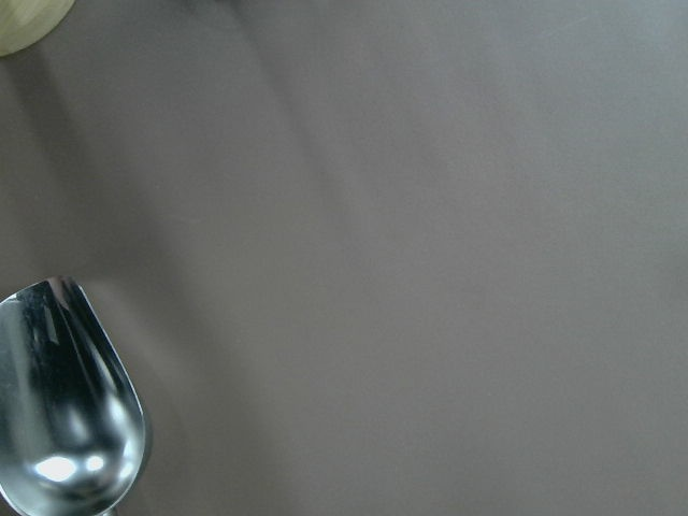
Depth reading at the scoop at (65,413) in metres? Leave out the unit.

0.304

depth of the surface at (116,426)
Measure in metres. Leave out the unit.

0.304

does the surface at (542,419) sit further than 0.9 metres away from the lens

No

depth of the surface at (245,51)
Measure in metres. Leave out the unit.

0.324

